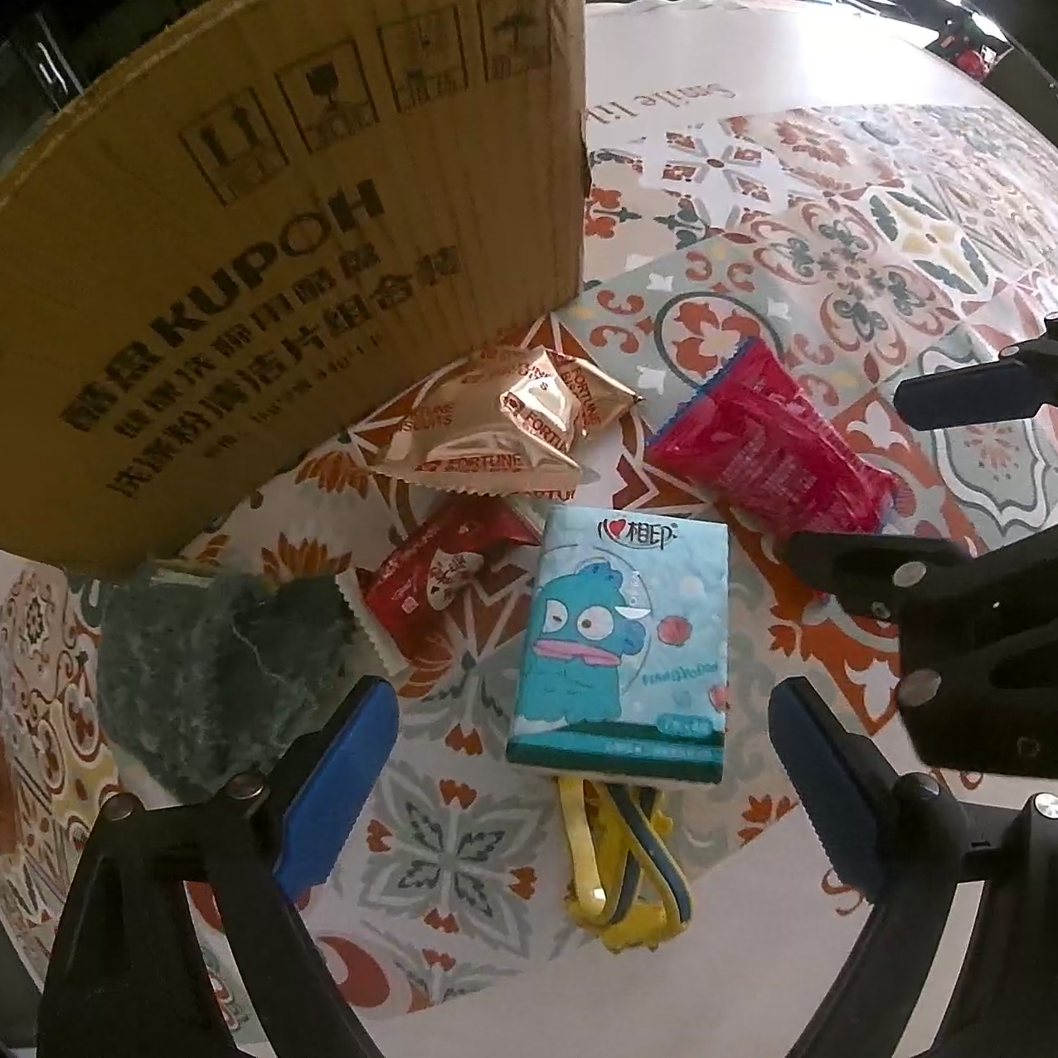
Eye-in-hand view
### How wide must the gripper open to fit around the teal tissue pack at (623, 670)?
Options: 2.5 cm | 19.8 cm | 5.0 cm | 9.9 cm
5.0 cm

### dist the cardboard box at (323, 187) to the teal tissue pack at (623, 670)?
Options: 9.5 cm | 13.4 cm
13.4 cm

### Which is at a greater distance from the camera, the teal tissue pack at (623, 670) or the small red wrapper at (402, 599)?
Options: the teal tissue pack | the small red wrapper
the small red wrapper

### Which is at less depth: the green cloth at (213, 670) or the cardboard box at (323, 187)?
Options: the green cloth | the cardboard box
the cardboard box

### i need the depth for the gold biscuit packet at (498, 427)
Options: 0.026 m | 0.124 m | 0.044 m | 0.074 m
0.124 m

